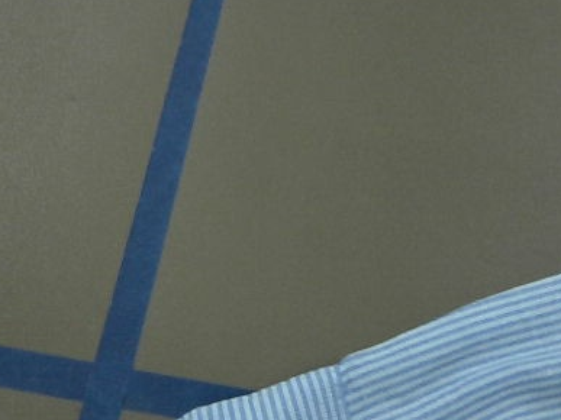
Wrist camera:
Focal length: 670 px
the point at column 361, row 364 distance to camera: 17.2 cm
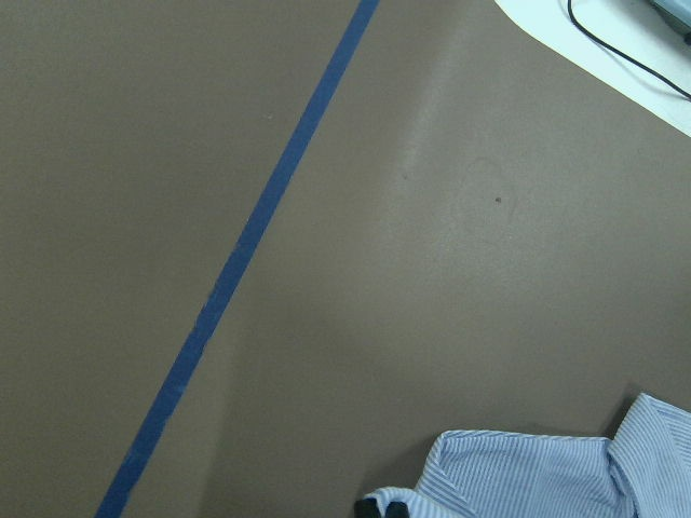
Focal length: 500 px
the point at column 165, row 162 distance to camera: 25.3 cm
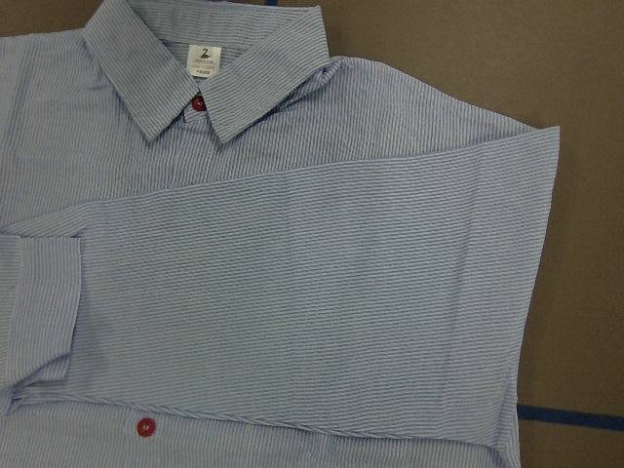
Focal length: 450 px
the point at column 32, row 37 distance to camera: 35.4 cm
